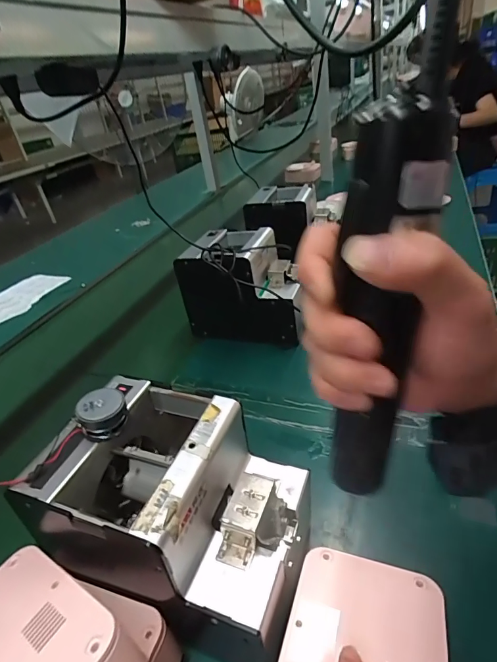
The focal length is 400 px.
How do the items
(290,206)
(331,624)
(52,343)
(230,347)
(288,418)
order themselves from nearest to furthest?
1. (331,624)
2. (288,418)
3. (230,347)
4. (290,206)
5. (52,343)

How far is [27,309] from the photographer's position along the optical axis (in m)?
0.890

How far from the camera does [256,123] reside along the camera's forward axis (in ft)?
7.485

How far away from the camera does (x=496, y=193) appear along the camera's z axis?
2.354 metres

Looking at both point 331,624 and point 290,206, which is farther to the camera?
point 290,206

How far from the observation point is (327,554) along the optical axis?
31.1 centimetres

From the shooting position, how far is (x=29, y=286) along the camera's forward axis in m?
0.997

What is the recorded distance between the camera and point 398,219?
15.9 cm

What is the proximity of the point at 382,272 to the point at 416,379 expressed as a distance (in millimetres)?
83

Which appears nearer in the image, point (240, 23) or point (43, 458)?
point (43, 458)

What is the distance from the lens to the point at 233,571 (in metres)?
0.274

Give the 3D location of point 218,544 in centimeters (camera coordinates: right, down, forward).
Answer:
(-2.2, 15.4, 29.0)

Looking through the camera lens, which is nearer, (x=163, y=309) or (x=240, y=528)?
(x=240, y=528)

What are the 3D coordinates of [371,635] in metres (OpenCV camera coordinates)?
(0.080, 0.198, 0.260)

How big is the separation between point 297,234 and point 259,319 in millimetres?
278

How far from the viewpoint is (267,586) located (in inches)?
10.45

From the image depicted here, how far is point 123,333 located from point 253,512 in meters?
0.473

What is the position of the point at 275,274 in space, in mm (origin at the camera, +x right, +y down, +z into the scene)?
(41, -86, 614)

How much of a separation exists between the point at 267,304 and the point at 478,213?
7.751 ft

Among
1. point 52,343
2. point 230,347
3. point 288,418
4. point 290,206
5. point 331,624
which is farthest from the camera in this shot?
point 52,343

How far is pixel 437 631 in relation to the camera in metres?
0.260

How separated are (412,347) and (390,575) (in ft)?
0.650
